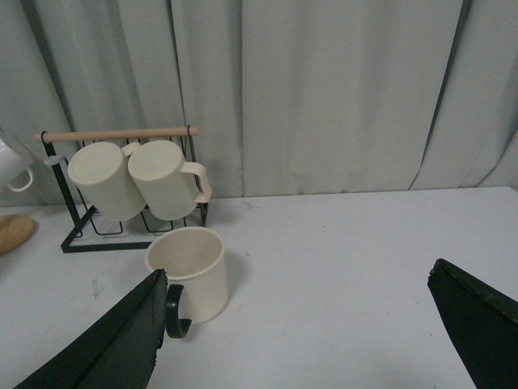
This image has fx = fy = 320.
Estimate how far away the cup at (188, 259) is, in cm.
40.5
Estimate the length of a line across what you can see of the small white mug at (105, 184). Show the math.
Physical span ≈ 11.6 cm
Edges: (102, 141), (109, 219)
Apparent span = √((109 − 102)² + (219 − 141)²) = 78 px
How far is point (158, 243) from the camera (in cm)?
40.0
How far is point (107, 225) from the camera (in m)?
0.557
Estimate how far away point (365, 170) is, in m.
0.621
